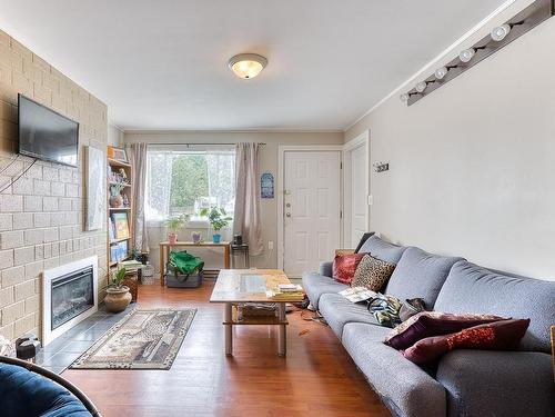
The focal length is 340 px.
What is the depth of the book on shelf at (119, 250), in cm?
439.6
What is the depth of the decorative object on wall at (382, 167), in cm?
385.3
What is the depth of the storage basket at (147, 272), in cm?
498.8
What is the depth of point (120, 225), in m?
4.58
